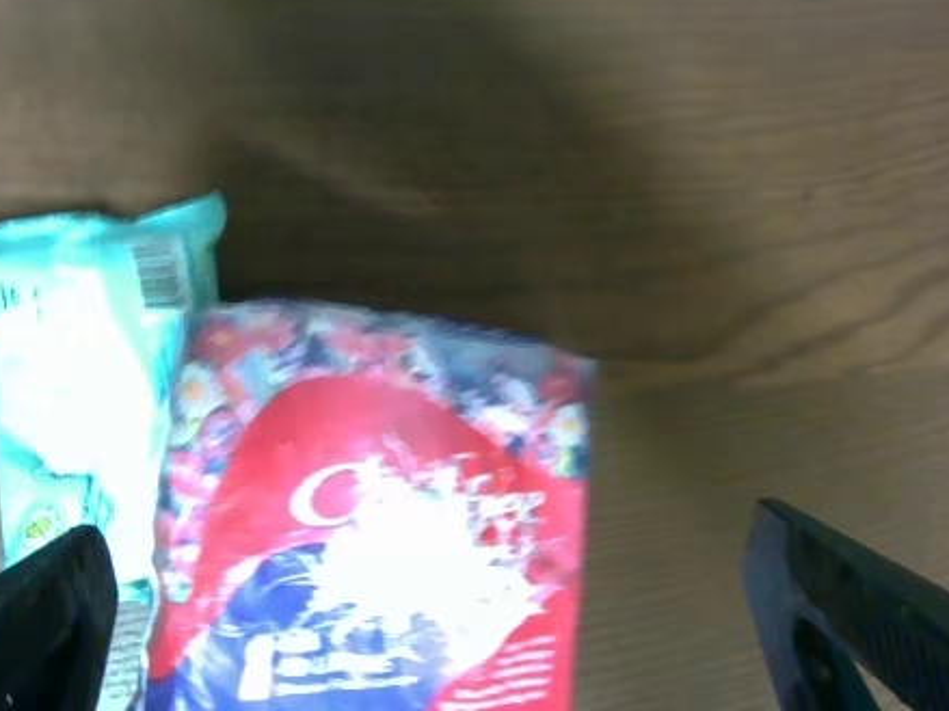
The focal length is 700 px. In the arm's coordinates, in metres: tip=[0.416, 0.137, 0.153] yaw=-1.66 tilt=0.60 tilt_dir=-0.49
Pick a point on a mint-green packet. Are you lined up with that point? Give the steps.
Mint-green packet: at (87, 286)
Going straight down, the gripper lands at: (326, 500)
Offset right in the image ~ -0.065 m
Offset up in the image ~ 0.057 m
Image right, in the arm's axes = (cos(yaw), sin(yaw)) = (cos(-1.66), sin(-1.66)) = (-0.089, -0.996)
Image up, in the arm's axes = (-sin(yaw), cos(yaw)) = (0.996, -0.089)
Move = offset right * image right + offset up * image up = -0.065 * (-0.089, -0.996) + 0.057 * (0.996, -0.089) = (0.063, 0.060) m
New position = tip + move = (0.416, 0.137) + (0.063, 0.060) = (0.479, 0.197) m
Length of the move = sqrt(0.063**2 + 0.060**2) = 0.087 m
Lined up (within 0.02 m)? 0.087 >= 0.02, so no
